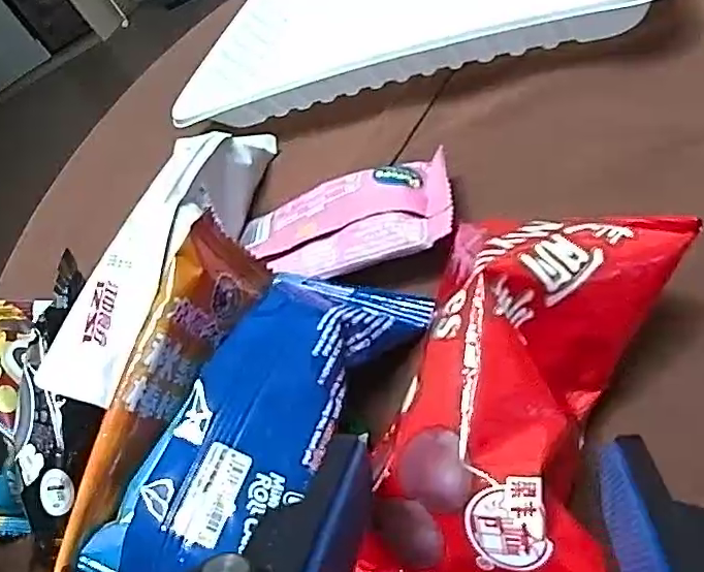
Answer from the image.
At which pixel can you see the pink packet, and how far away, in metres? Answer "N/A" if you can't see it.
Answer: (359, 213), 0.230 meters
Find the orange bar and give the pixel. Answer "N/A" if you can't see it.
Answer: (174, 338)
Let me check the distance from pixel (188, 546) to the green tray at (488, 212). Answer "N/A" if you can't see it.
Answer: N/A
For this image, determine the depth of pixel (130, 61).
Answer: 2.302 meters
Give the pixel coordinates of the blue packet. Answer "N/A" if you can't see it.
Answer: (246, 419)
What's the distance from my viewpoint to the red bag at (522, 359)? Answer "N/A" if you can't see it.
Answer: 0.127 meters
Please report the distance between the lens and pixel (488, 103).
Answer: 0.259 meters
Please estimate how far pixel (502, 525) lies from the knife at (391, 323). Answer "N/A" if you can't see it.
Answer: N/A
